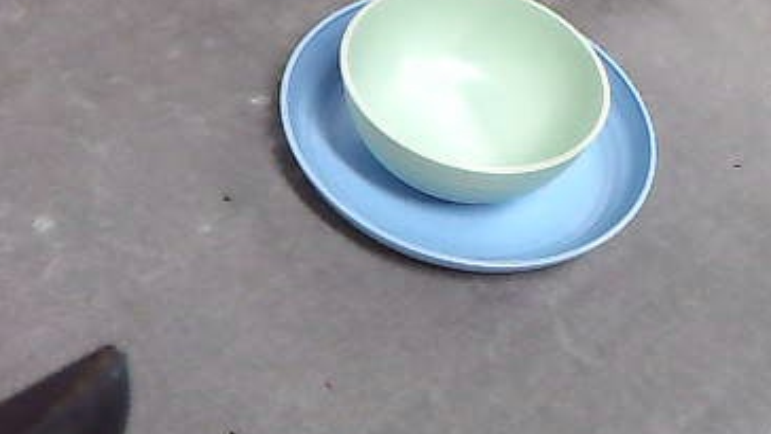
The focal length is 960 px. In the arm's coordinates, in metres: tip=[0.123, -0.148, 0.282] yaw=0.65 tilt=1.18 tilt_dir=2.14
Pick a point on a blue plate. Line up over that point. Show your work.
Blue plate: at (600, 214)
Where the gripper would land: below the image
Offset right in the image ≈ 0.101 m
Offset up in the image ≈ 0.264 m
Image right, in the arm's axes = (cos(yaw), sin(yaw)) = (cos(0.65), sin(0.65)) = (0.796, 0.605)
Image up, in the arm's axes = (-sin(yaw), cos(yaw)) = (-0.605, 0.796)
Move = offset right × image right + offset up × image up = 0.101 × (0.796, 0.605) + 0.264 × (-0.605, 0.796) = (-0.079, 0.271) m
New position = tip + move = (0.123, -0.148) + (-0.079, 0.271) = (0.044, 0.123) m
Length of the move = √((-0.079)² + 0.271²) = 0.282 m
Lined up before moving (within 0.02 m)? 0.282 ≥ 0.02, so no
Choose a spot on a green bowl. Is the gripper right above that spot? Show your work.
Green bowl: at (475, 89)
Where the gripper would land: below the image
Offset right in the image ≈ 0.035 m
Offset up in the image ≈ 0.349 m
Image right, in the arm's axes = (cos(yaw), sin(yaw)) = (cos(0.65), sin(0.65)) = (0.796, 0.605)
Image up, in the arm's axes = (-sin(yaw), cos(yaw)) = (-0.605, 0.796)
Move = offset right × image right + offset up × image up = 0.035 × (0.796, 0.605) + 0.349 × (-0.605, 0.796) = (-0.183, 0.299) m
New position = tip + move = (0.123, -0.148) + (-0.183, 0.299) = (-0.060, 0.151) m
Length of the move = √((-0.183)² + 0.299²) = 0.351 m
Lined up (within 0.02 m)? 0.351 ≥ 0.02, so no
